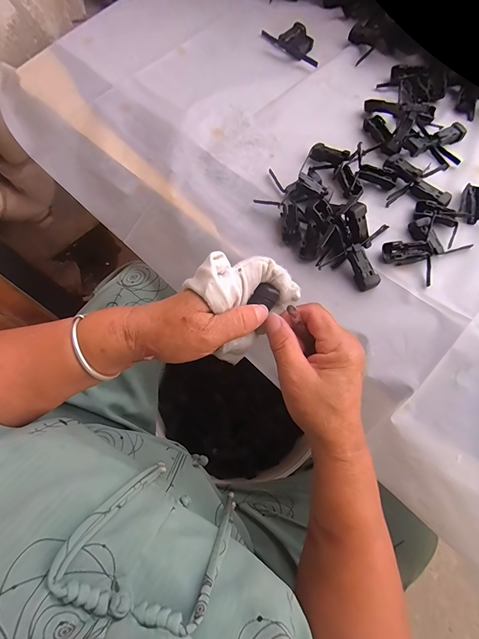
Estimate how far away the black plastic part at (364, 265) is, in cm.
34.7
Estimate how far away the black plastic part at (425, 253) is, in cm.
35.1
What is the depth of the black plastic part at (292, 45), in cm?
48.6
